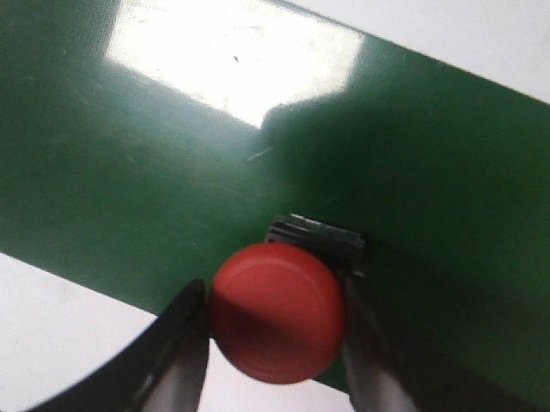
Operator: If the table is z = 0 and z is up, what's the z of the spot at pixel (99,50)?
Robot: Roughly 0.064 m.
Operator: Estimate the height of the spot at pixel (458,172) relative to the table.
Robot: Roughly 0.065 m.
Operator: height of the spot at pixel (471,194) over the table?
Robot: Roughly 0.065 m.
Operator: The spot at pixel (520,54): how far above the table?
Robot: Roughly 0.000 m.
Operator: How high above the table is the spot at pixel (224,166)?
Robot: Roughly 0.066 m.
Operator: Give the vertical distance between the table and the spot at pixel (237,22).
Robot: Roughly 0.064 m.
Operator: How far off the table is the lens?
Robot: Roughly 0.246 m.
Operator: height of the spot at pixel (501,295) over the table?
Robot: Roughly 0.066 m.
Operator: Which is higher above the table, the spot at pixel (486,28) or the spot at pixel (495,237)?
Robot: The spot at pixel (495,237).
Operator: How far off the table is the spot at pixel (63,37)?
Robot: Roughly 0.064 m.
